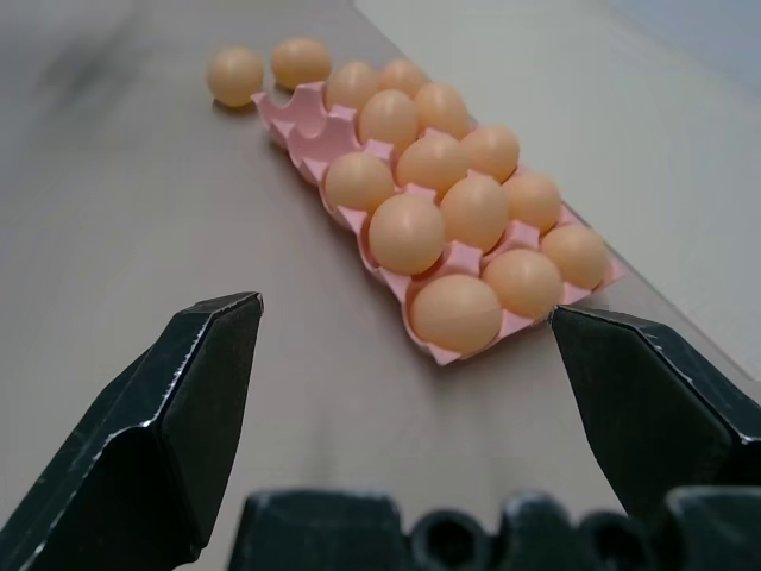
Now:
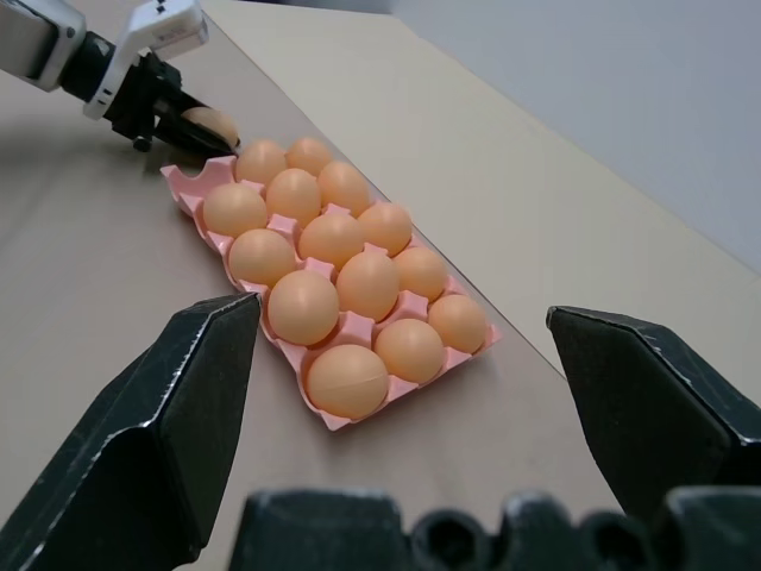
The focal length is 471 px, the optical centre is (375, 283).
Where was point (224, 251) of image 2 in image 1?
[320, 177]
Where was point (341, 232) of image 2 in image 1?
[443, 156]
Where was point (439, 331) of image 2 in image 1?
[556, 263]
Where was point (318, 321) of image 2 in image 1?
[422, 250]
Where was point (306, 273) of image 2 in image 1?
[409, 196]
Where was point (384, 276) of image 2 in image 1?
[491, 204]
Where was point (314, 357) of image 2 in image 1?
[419, 288]
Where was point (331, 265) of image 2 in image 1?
[432, 192]
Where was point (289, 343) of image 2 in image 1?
[392, 271]
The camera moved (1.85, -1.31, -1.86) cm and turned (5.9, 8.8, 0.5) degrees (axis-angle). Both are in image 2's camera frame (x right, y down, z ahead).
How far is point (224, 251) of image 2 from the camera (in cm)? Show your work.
Match in image 1: (320, 177)
Lens distortion: small
Corrected for the turn = (320, 177) rotated by (-5.9, -8.8, -0.5) degrees = (246, 225)
Shift in y = 225 - 251 = -26 px
Pixels from centre = 225 - 283 = -58 px
Depth = (focal length × move down - pixels from centre × move ahead) / shift = (471 × (-1.31) - (-58) × (-1.86)) / (-26) = (-617.01 - 107.88) / (-26) = -724.89 / (-26) = 27.9 cm
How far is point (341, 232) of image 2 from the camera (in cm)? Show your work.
Match in image 1: (443, 156)
Lens distortion: small
Corrected for the turn = (443, 156) rotated by (-5.9, -8.8, -0.5) degrees = (369, 208)
Shift in x = 369 - 341 = 28 px
Pixels from centre = 369 - 375 = -6 px
Depth = (focal length × move right - pixels from centre × move ahead) / shift = (471 × 1.85 - (-6) × (-1.86)) / 28 = (871.35 - 11.16) / 28 = 860.19 / 28 = 30.7 cm
